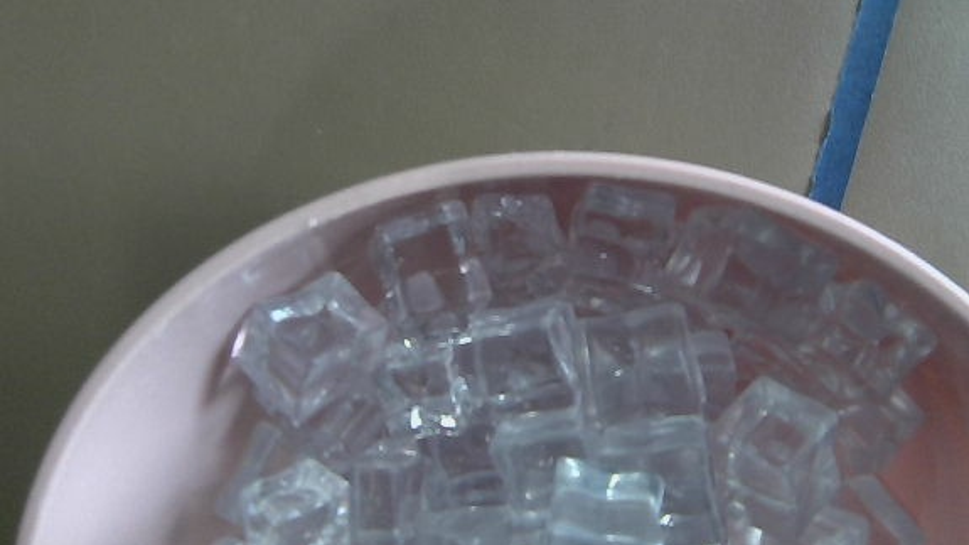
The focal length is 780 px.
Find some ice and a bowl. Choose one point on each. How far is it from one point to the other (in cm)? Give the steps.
Ice: pixel (309, 343), depth ≈ 17.0 cm
Bowl: pixel (147, 441), depth ≈ 16.1 cm
Gap across the image ≈ 3.6 cm
Depth gap = 17.0 - 16.1 = 0.9 cm
Distance = √(gap across the image² + depth gap²) = √(3.6² + 0.9²) = 3.7 cm
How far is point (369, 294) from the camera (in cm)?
17.6
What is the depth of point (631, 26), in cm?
21.5
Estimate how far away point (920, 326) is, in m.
0.145
